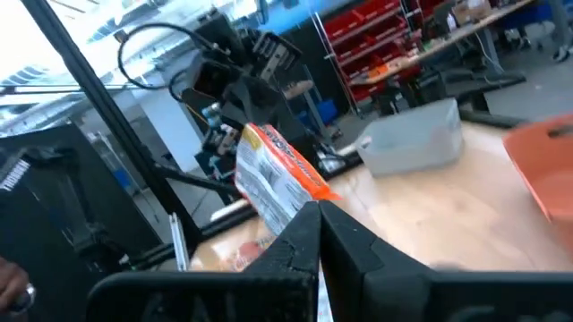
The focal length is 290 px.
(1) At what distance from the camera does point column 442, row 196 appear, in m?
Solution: about 0.454 m
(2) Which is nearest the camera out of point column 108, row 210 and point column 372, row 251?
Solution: point column 372, row 251
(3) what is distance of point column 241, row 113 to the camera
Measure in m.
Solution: about 0.353 m
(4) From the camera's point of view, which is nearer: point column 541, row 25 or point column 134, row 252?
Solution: point column 134, row 252
